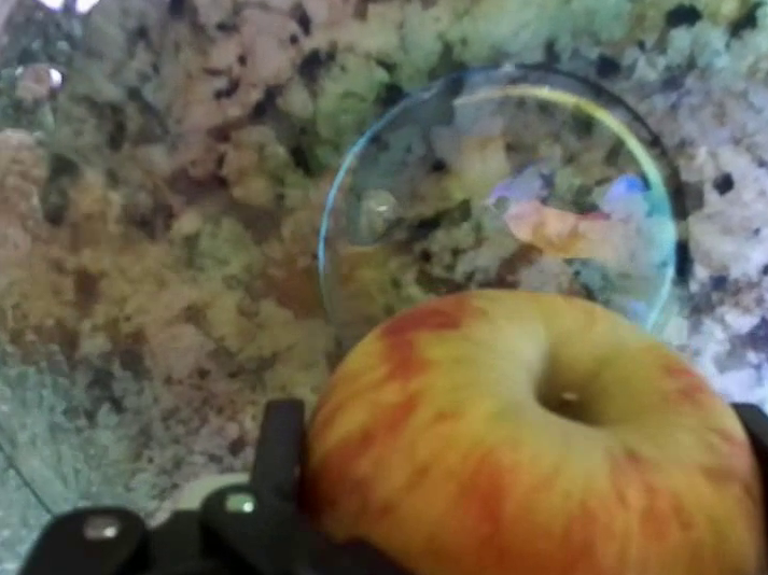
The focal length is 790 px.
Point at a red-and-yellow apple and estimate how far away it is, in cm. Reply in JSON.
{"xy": [522, 488], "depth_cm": 11.2}
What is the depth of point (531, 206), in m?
0.19
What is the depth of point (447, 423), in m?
0.12
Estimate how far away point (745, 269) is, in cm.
19.7
